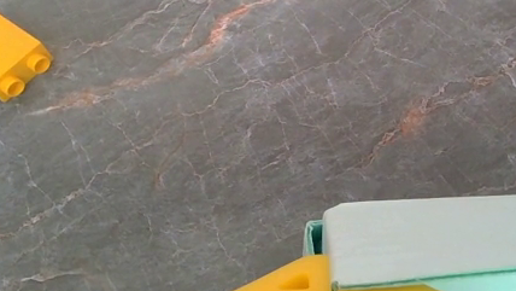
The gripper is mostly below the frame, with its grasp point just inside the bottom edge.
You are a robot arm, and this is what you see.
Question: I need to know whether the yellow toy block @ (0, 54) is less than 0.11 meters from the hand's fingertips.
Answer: No.

